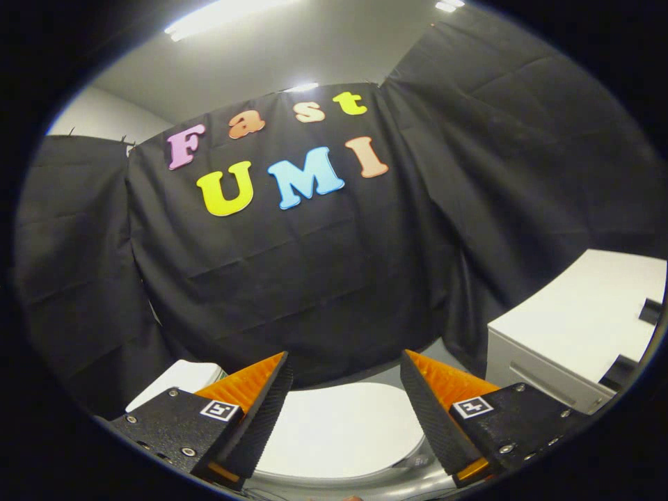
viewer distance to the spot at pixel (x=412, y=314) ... 119.9 cm
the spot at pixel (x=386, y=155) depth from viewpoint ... 120.4 cm
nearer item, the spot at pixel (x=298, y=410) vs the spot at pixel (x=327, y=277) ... the spot at pixel (x=298, y=410)
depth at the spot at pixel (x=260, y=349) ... 106.7 cm
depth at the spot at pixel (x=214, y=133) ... 115.4 cm
